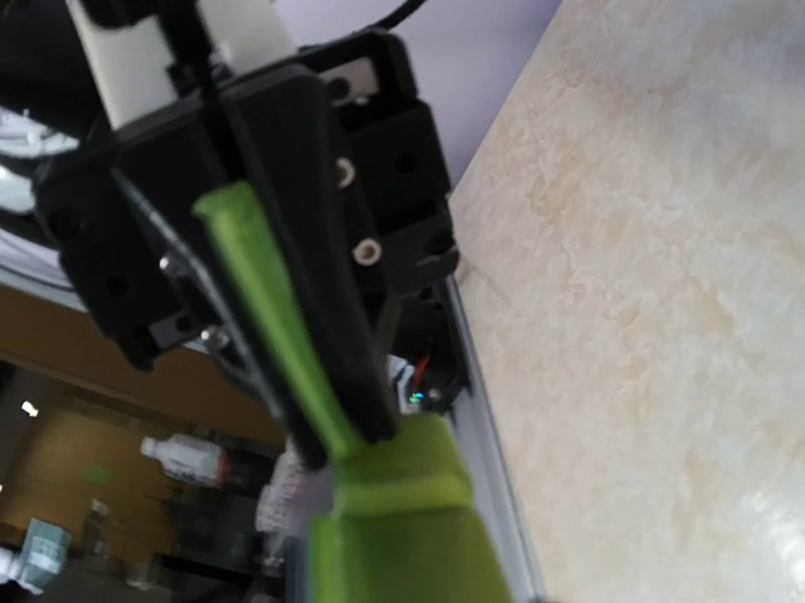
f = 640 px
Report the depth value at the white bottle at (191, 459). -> Around 0.987 meters
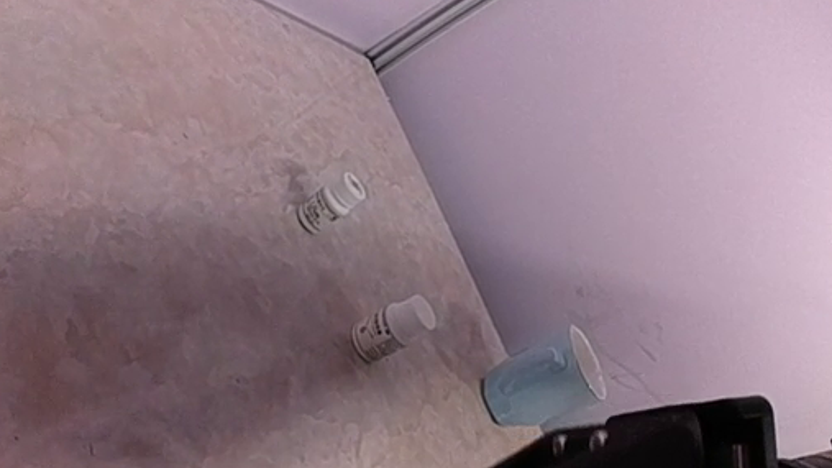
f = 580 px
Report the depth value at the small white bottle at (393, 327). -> Around 0.428 meters
